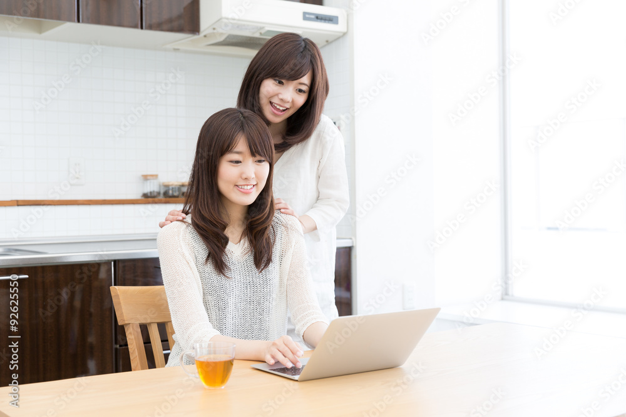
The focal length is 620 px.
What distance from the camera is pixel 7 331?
207 cm

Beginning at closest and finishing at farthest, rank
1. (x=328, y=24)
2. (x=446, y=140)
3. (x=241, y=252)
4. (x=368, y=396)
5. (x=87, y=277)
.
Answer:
(x=368, y=396)
(x=241, y=252)
(x=87, y=277)
(x=328, y=24)
(x=446, y=140)

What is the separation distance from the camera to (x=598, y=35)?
10.6 ft

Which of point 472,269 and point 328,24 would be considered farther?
point 472,269

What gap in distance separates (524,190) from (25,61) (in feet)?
8.97

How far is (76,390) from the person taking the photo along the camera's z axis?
95cm

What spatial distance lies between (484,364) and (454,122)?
249 cm

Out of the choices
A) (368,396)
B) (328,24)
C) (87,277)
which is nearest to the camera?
(368,396)

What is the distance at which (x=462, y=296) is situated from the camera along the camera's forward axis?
351cm

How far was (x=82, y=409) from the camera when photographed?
2.79 ft

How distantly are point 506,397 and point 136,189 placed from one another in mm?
2478

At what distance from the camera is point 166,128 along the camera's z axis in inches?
125

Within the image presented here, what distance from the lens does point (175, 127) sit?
3.20 meters

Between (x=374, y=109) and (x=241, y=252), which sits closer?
(x=241, y=252)

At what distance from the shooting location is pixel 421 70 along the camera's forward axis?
3.12m

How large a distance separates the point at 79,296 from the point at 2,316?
25 cm

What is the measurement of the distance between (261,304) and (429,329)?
209 cm

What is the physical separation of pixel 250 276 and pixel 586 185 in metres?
2.56

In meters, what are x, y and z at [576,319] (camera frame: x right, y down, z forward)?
(1.33, 0.56, 3.14)

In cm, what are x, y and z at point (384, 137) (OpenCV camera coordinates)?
(34, -34, 298)

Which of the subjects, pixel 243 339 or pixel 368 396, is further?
pixel 243 339

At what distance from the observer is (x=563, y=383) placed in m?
1.00

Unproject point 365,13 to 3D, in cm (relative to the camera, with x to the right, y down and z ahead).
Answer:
(25, -92, 293)
